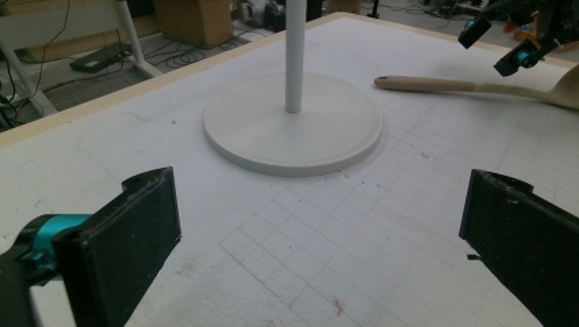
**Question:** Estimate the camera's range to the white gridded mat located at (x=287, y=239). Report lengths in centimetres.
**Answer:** 23.0 cm

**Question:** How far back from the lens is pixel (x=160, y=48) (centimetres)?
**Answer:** 222.6 cm

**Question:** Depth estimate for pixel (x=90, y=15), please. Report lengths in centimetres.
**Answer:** 146.5 cm

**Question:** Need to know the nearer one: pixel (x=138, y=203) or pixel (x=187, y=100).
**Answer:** Pixel (x=138, y=203)

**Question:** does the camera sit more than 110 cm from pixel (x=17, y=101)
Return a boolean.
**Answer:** True

